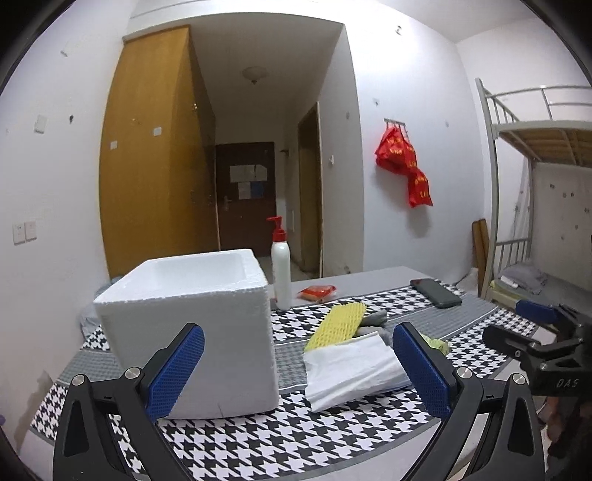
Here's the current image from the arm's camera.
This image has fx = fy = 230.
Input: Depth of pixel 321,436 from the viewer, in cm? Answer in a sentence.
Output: Pixel 321,436 lies at roughly 18.5 centimetres from the camera.
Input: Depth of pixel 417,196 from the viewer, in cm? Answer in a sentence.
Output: Pixel 417,196 lies at roughly 144.7 centimetres from the camera.
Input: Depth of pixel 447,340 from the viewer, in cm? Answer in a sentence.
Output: Pixel 447,340 lies at roughly 31.6 centimetres from the camera.
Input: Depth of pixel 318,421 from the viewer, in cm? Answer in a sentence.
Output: Pixel 318,421 lies at roughly 20.6 centimetres from the camera.
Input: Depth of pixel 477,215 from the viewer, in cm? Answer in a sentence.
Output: Pixel 477,215 lies at roughly 178.1 centimetres from the camera.
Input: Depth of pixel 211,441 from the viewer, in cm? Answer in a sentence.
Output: Pixel 211,441 lies at roughly 17.0 centimetres from the camera.
